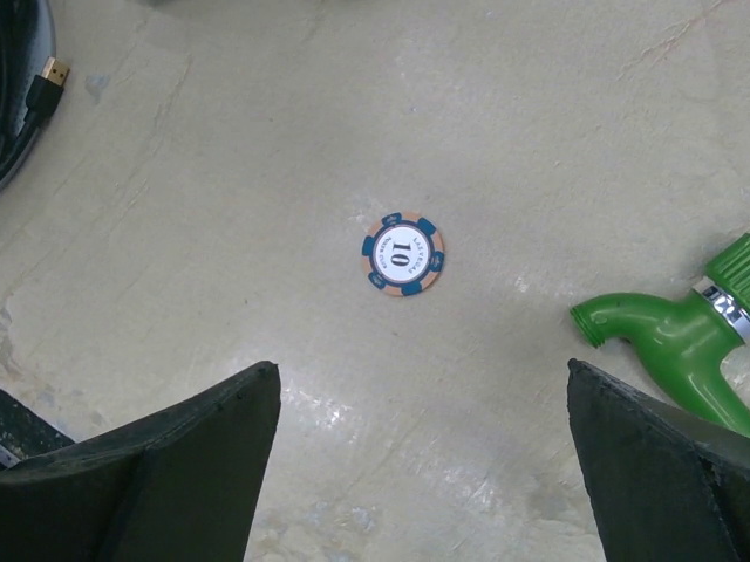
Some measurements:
Could you tell me how far to the left or right the green toy faucet seen at (706, 333) is from the fingers?
=> Roughly 4.2 inches to the right.
How far does the hand need to go straight ahead to be even with the green toy faucet seen at (706, 333)?
=> Close to 1.4 inches.
